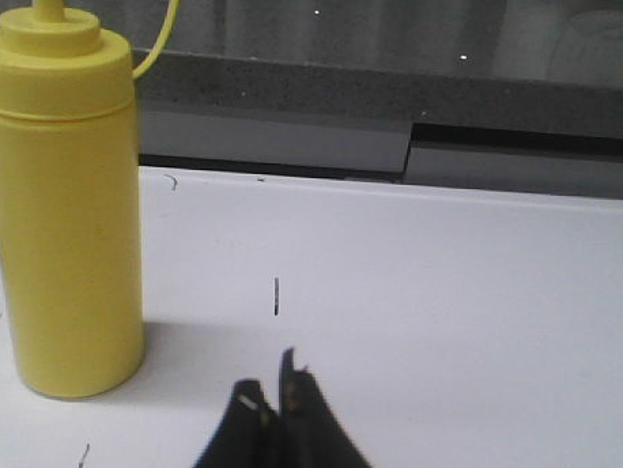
Prompt: Quick one: lateral offset from the jaws to the bottle? I need it in millimetres. A rough figure will do.
Response: Left: 85 mm

Prompt: In the approach direction, what's the distance between the fingertips and the bottle? I need it in millimetres. A rough figure will do.
Response: Approx. 156 mm

